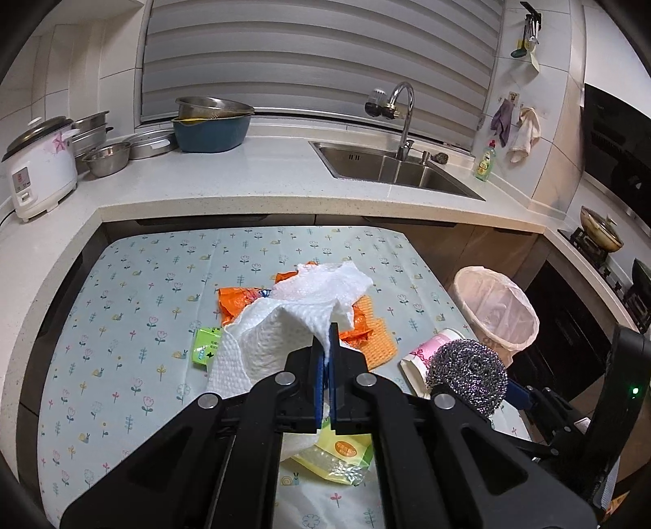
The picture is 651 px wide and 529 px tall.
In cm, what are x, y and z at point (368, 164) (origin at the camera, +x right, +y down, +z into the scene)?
(17.5, -41.8, 98.6)

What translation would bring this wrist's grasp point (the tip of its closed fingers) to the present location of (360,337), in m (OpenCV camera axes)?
(0.040, 0.050, 0.148)

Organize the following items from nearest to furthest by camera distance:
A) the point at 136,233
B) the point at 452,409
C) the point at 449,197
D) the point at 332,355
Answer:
the point at 452,409 → the point at 332,355 → the point at 136,233 → the point at 449,197

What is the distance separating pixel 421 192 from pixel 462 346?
556 millimetres

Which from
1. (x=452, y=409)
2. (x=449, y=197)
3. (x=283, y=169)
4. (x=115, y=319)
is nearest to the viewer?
(x=452, y=409)

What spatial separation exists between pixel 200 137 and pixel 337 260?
1.857 feet

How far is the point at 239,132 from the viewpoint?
27.16 inches

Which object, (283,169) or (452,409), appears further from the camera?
(283,169)

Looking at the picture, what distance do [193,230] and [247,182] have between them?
6.23 inches

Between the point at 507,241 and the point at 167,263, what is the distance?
106.3 cm

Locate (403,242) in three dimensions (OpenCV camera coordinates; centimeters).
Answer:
(17.2, -4.9, 54.3)

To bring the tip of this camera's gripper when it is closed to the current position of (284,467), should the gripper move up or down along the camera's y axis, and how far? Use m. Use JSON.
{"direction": "down", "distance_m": 0.166}

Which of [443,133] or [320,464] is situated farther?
[443,133]

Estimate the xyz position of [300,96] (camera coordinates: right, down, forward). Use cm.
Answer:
(-10.6, -68.7, 85.7)

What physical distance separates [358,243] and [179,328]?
36.7cm

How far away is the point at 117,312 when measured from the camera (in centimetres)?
28.3

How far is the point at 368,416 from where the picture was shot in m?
0.07

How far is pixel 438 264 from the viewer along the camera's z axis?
2.477ft

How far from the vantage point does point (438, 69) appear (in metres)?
0.84

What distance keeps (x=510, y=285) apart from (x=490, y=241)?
289mm

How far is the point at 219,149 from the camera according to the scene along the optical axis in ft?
2.20

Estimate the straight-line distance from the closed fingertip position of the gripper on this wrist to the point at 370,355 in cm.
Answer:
18.7

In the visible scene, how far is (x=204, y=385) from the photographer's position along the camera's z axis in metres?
0.24

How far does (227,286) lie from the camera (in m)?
0.37

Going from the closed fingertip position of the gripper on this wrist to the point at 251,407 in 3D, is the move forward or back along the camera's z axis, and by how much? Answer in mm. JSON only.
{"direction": "back", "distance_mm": 64}

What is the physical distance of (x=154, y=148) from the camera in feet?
1.96

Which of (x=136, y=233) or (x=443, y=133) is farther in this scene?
(x=443, y=133)
